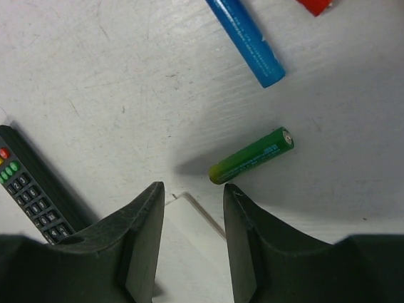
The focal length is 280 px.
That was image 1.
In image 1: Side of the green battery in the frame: right.
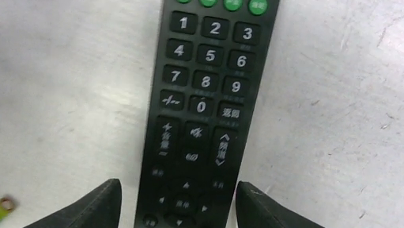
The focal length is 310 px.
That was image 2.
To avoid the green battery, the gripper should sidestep right.
